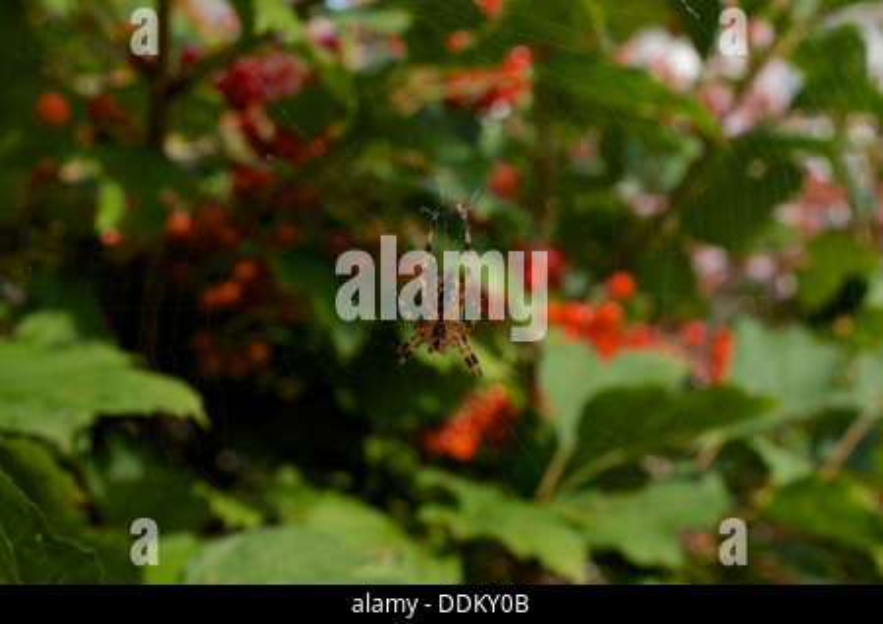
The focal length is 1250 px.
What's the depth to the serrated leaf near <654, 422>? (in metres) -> About 0.361 metres
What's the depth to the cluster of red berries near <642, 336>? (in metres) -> About 0.430 metres
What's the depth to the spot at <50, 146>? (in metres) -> About 0.341 metres
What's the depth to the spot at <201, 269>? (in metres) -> About 0.357 metres
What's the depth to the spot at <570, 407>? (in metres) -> About 0.372 metres
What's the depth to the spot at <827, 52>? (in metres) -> About 0.394 metres
